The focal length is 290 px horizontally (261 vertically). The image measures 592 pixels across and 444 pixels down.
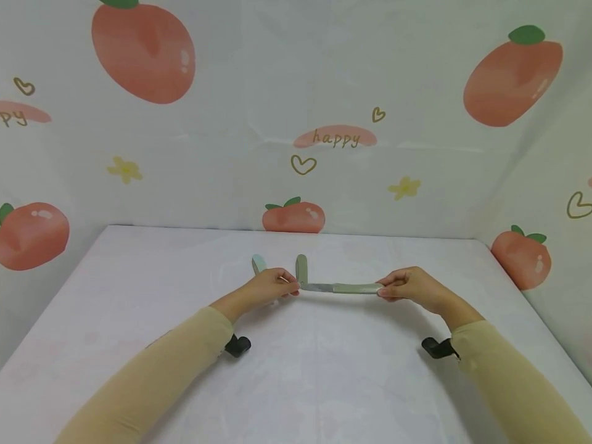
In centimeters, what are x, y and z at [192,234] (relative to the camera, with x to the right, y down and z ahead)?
(-26.2, 3.5, 72.1)

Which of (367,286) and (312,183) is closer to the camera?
(367,286)

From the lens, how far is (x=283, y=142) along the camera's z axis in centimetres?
56.1

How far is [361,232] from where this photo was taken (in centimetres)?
74.9

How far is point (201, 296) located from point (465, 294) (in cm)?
57.4

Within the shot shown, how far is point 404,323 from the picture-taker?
57.1cm

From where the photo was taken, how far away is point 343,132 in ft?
1.821

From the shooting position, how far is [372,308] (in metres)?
0.590

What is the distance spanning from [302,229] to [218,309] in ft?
1.156

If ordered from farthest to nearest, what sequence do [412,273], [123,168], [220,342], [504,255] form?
[504,255]
[123,168]
[412,273]
[220,342]

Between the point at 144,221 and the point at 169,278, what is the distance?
0.210m

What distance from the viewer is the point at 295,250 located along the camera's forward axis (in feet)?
2.305

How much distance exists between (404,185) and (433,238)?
221mm

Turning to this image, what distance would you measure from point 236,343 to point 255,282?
11.4 centimetres

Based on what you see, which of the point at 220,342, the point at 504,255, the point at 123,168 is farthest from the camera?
the point at 504,255

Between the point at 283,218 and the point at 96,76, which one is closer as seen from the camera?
the point at 96,76

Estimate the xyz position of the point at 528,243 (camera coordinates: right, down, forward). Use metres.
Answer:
(0.524, 0.053, 0.656)

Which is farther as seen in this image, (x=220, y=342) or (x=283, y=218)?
(x=283, y=218)

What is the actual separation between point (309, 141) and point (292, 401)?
1.650 feet

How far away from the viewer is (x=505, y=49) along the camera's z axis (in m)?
0.463

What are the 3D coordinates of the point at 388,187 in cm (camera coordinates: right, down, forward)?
(20.7, -8.6, 65.0)

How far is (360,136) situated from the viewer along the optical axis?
22.19 inches

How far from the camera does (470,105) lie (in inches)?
20.97
